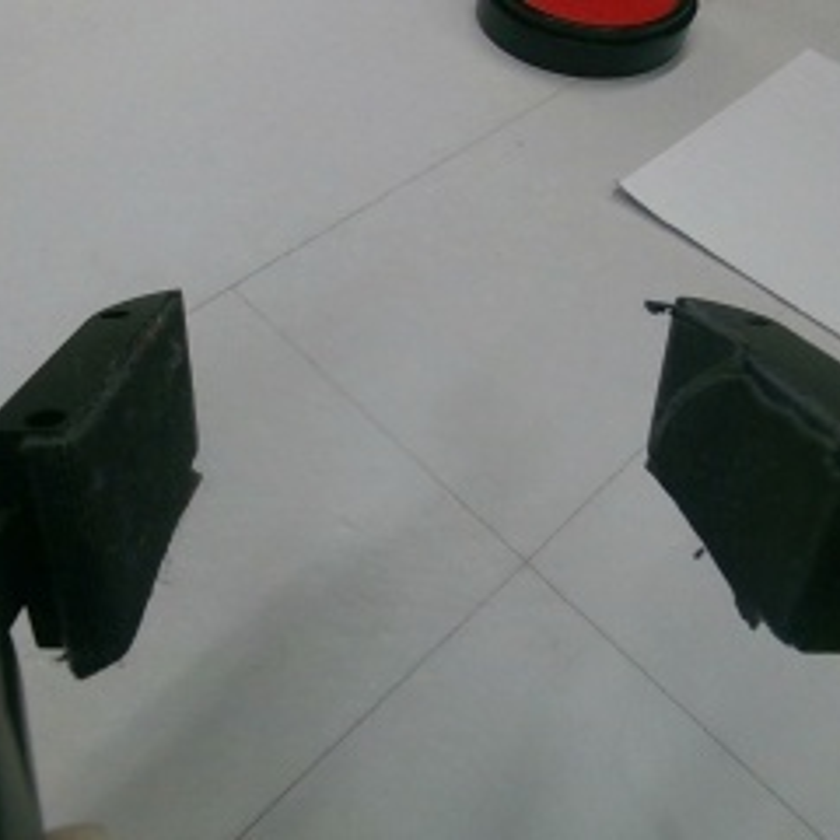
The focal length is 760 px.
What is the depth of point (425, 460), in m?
0.155
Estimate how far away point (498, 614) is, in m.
0.138
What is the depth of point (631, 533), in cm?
14.8
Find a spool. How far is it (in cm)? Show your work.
Pixel: (600, 40)
Opposite edges: (491, 38), (684, 38)
Size in the image = 684 - 491 = 193 px
True size ≈ 5.8 cm
Distance from the camera = focal length × true size / size in the image = 760 × 5.8 / 193 = 22.8 cm
